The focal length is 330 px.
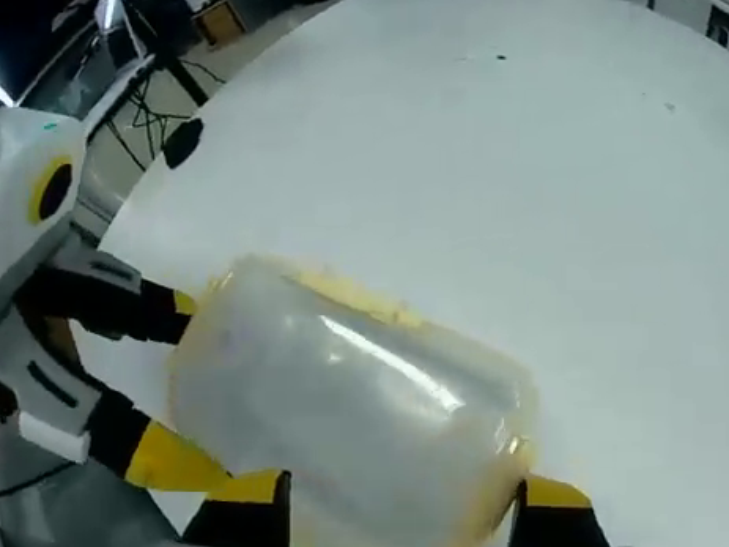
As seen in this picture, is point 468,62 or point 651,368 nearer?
point 651,368

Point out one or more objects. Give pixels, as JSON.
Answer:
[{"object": "container", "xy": [351, 415]}]

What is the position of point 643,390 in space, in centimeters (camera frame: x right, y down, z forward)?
(16.2, 6.3, 13.4)

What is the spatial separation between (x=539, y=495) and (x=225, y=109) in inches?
23.29

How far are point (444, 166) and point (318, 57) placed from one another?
348mm

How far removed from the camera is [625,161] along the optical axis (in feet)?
0.66

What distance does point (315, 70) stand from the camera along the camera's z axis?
0.42 meters

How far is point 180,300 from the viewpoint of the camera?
0.17 metres

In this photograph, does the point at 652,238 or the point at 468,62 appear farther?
the point at 468,62

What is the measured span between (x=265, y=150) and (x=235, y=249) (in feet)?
0.44

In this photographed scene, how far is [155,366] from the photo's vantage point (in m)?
0.27

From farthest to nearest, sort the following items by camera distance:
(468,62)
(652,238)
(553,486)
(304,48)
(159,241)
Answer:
(304,48) → (159,241) → (468,62) → (652,238) → (553,486)

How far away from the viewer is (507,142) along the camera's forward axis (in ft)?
0.80

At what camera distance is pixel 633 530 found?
0.319ft

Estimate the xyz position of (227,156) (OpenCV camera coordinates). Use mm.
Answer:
(-175, -152, 382)

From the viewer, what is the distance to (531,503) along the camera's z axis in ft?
0.21

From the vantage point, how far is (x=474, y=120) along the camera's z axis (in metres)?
0.27

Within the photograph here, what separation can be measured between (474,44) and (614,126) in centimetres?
21.4
